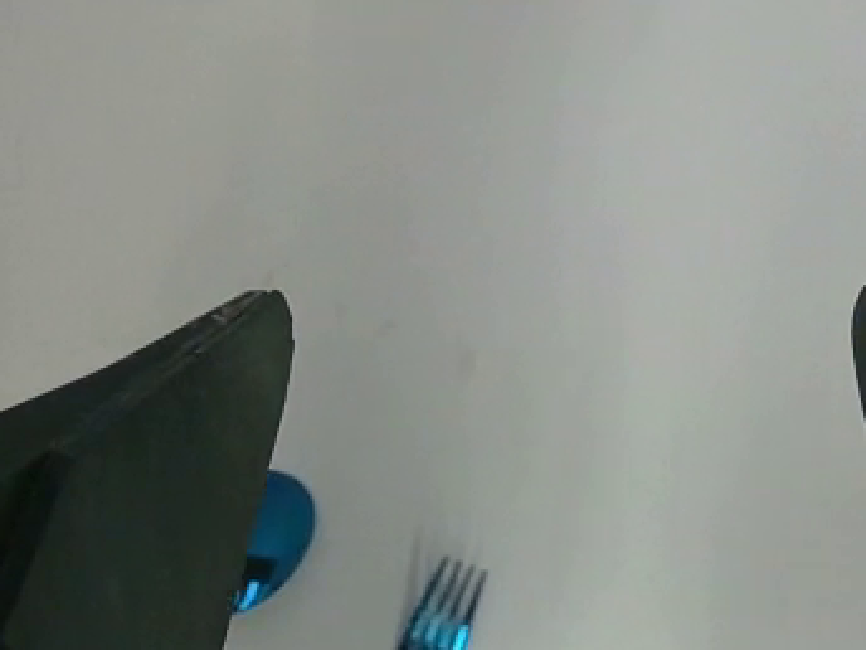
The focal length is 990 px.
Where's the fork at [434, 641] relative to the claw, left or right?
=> left
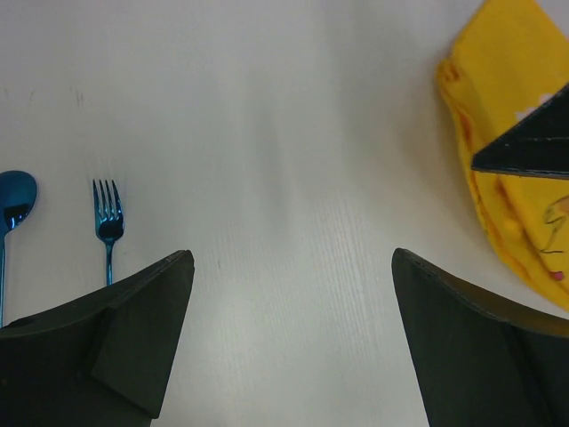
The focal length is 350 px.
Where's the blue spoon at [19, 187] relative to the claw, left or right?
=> left
